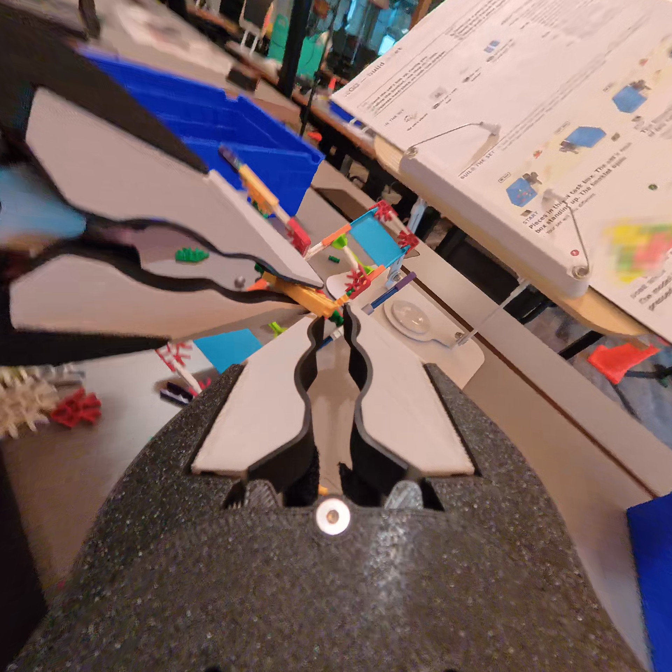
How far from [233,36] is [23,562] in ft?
15.354

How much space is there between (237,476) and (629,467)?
1.830ft

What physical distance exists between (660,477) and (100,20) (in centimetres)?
129.9

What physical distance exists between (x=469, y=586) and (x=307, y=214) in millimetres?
540

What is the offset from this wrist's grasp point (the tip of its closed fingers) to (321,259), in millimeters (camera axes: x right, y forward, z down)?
(-22, 278, -102)

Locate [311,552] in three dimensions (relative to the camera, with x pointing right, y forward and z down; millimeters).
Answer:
(-4, 47, 36)

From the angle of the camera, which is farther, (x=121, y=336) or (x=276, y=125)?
(x=276, y=125)

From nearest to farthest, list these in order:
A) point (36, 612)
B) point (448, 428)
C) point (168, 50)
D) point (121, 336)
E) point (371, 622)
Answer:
point (371, 622) < point (448, 428) < point (121, 336) < point (36, 612) < point (168, 50)

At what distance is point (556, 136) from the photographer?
0.902 feet

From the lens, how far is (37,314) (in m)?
0.084

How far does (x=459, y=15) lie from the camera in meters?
0.343

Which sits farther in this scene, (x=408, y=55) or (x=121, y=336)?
(x=408, y=55)

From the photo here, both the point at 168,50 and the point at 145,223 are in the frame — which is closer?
the point at 145,223

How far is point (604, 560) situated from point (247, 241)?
42.0 centimetres

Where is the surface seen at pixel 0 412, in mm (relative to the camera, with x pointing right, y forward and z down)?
(-197, 165, 45)

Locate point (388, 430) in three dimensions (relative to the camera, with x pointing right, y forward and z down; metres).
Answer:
(0.013, 0.072, 0.024)

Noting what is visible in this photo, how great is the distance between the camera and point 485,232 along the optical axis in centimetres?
26.6

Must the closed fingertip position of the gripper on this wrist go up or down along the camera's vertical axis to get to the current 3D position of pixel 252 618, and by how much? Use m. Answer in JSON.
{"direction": "down", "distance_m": 0.055}

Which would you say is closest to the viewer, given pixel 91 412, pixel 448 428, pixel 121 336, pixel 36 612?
pixel 448 428

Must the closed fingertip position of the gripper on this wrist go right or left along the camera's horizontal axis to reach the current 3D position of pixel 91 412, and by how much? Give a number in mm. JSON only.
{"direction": "left", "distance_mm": 159}

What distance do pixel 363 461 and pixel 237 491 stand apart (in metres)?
0.031

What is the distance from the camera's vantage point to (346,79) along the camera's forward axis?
383.3 cm

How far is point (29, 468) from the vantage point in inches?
6.24

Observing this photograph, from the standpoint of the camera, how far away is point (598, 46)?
288 mm

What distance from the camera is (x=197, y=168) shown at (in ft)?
0.299

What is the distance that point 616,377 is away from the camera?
8.205 ft

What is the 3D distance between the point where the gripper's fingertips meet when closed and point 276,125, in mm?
449
